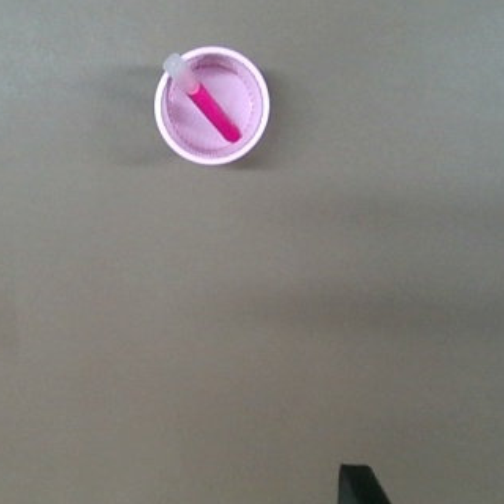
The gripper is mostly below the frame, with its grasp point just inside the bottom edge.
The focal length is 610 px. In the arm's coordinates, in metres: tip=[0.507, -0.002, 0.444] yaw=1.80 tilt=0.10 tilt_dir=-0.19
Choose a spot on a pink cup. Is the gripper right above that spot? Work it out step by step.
Pink cup: at (240, 103)
Spot straight below the gripper: (204, 254)
Gap right in the picture ≈ 0.034 m
Gap up in the picture ≈ 0.141 m
Picture right, in the arm's axes = (cos(yaw), sin(yaw)) = (cos(1.80), sin(1.80)) = (-0.227, 0.974)
Picture up, in the arm's axes = (-sin(yaw), cos(yaw)) = (-0.974, -0.227)
Move = gap right × picture right + gap up × picture up = 0.034 × (-0.227, 0.974) + 0.141 × (-0.974, -0.227) = (-0.145, 0.001) m
Goal = tip + move = (0.507, -0.002) + (-0.145, 0.001) = (0.362, -0.001) m
Distance to move = √((-0.145)² + 0.001²) = 0.145 m
Lined up (within 0.02 m)? 0.145 ≥ 0.02, so no
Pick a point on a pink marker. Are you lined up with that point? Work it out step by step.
Pink marker: at (177, 66)
Spot straight below the gripper: (204, 254)
Gap right in the picture ≈ -0.015 m
Gap up in the picture ≈ 0.161 m
Picture right, in the arm's axes = (cos(yaw), sin(yaw)) = (cos(1.80), sin(1.80)) = (-0.227, 0.974)
Picture up, in the arm's axes = (-sin(yaw), cos(yaw)) = (-0.974, -0.227)
Move = gap right × picture right + gap up × picture up = -0.015 × (-0.227, 0.974) + 0.161 × (-0.974, -0.227) = (-0.153, -0.051) m
Goal = tip + move = (0.507, -0.002) + (-0.153, -0.051) = (0.354, -0.053) m
Distance to move = √((-0.153)² + (-0.051)²) = 0.161 m
Lined up (within 0.02 m)? 0.161 ≥ 0.02, so no
